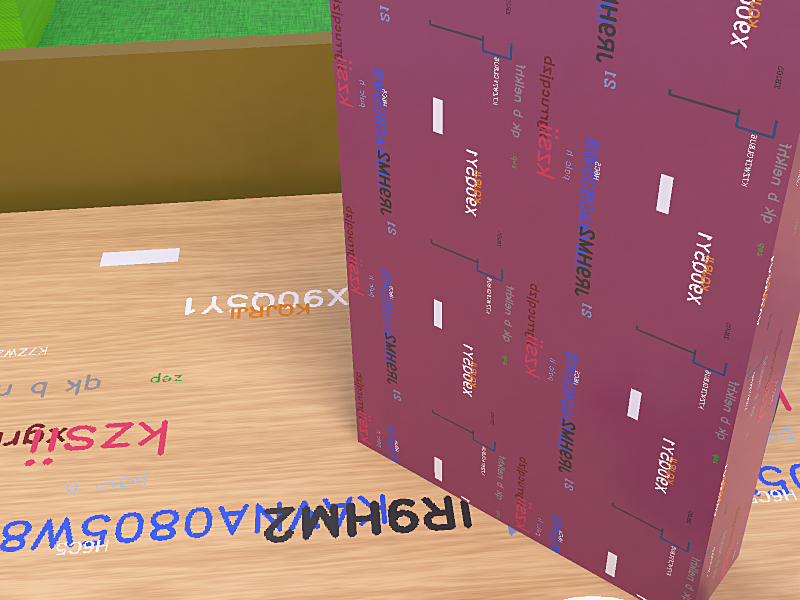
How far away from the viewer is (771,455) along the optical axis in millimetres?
585

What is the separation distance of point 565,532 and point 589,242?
6.56 inches

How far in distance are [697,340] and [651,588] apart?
148 mm

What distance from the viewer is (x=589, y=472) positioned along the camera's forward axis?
48.9 cm

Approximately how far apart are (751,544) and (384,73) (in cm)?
29.3

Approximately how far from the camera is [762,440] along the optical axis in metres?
0.474

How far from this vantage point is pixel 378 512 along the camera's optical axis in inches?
22.00

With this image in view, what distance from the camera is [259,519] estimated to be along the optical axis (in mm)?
557

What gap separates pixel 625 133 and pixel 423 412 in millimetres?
209

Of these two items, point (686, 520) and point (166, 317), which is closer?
point (686, 520)

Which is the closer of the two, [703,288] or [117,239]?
[703,288]

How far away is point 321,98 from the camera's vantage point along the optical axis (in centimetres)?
78.2

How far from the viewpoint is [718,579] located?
511 mm

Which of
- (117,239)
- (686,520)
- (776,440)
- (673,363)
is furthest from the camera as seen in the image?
(117,239)

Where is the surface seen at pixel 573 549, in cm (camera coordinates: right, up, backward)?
(8.4, -12.0, -52.4)

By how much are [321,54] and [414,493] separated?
340 mm

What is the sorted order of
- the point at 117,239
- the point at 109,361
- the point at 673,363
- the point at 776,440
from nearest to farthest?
1. the point at 673,363
2. the point at 776,440
3. the point at 109,361
4. the point at 117,239

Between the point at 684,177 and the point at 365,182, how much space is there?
0.158 m

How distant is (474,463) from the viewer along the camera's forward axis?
541mm

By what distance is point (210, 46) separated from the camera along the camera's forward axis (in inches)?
29.83

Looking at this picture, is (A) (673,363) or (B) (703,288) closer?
(B) (703,288)

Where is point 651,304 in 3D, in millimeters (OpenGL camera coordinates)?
(97, -2, -418)

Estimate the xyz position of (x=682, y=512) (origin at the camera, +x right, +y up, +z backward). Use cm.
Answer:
(12.0, -9.1, -46.4)
